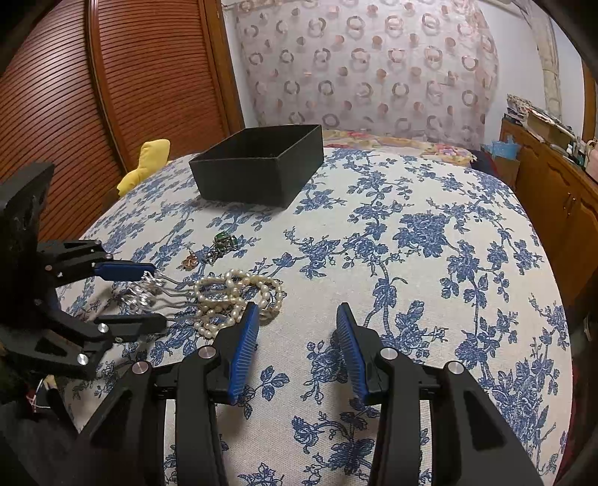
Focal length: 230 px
Please compare the floral bed at pixel 430,262 and pixel 407,69 and say which is nearer to the camera. The floral bed at pixel 430,262
Camera-to-pixel 472,330 range? ~0.11 metres
Taking depth into account, what's the distance between pixel 269,180 and the floral bed at pixel 430,262? ~0.16 metres
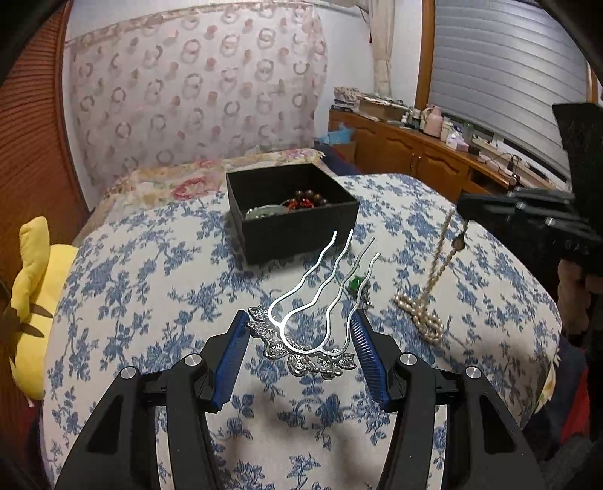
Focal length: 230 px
Please compare the bed at pixel 151,264 and pixel 341,388 and say which is nearer to the camera. Pixel 341,388
Camera-to-pixel 273,216 range? ~0.21 metres
Taking depth into account, what's the distance between the black box at pixel 298,226 and pixel 450,343? ~0.19 metres
